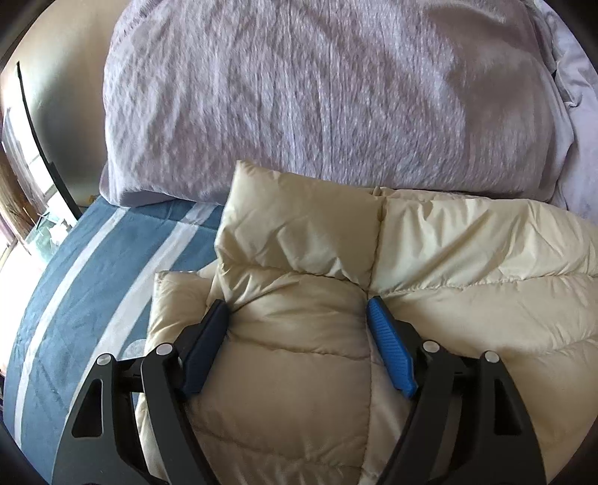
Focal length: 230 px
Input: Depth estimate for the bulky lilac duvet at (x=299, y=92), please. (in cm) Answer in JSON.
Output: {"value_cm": 11.7}
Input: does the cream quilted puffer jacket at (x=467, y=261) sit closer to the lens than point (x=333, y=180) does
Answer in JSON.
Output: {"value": true}
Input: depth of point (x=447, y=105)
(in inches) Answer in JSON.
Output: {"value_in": 3.8}
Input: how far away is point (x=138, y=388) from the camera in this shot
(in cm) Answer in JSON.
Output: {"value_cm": 5.4}
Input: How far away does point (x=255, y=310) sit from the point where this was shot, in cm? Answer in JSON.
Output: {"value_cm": 10.2}
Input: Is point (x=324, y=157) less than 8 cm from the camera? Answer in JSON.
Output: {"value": false}
